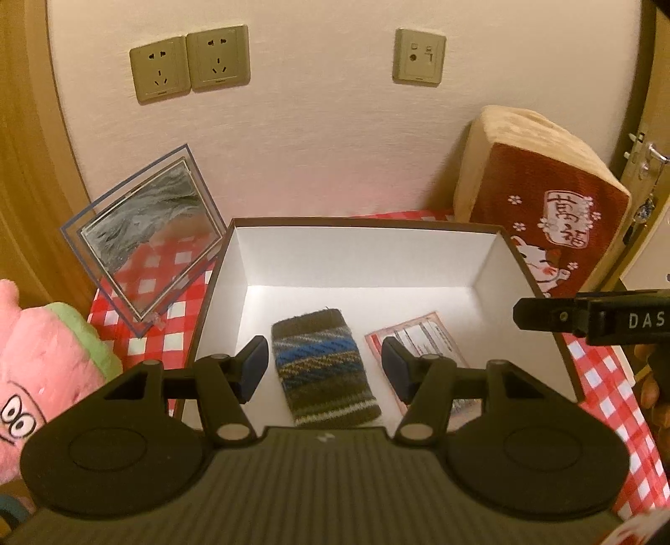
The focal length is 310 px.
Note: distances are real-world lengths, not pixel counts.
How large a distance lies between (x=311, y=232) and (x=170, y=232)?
0.20 metres

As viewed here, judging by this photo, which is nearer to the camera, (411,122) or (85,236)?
(85,236)

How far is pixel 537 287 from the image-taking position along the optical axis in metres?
0.29

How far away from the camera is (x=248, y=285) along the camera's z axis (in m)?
0.43

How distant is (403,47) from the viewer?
373 mm

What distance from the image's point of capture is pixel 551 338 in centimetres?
25.3

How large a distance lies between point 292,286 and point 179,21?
0.42 m

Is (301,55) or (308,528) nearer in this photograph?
(308,528)

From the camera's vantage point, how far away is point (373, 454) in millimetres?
54

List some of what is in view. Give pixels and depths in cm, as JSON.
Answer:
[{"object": "red lucky-cat cushion", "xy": [536, 210], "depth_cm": 33.7}, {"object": "open white-lined box", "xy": [360, 260], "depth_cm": 40.3}, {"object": "brown striped knitted pouch", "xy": [325, 369], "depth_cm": 32.9}, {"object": "pink printed packet", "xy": [419, 342], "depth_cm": 37.5}]

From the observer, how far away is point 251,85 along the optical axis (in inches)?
15.17

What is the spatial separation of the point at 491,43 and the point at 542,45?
139 millimetres

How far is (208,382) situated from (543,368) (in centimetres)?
32.4

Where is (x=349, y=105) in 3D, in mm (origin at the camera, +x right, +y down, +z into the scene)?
(35, -249, 435)

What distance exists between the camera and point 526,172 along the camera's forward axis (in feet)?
1.03

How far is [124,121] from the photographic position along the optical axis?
364mm

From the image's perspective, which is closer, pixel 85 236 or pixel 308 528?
pixel 308 528

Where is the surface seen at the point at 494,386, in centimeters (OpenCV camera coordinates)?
(4.7, 3.3, 7.4)
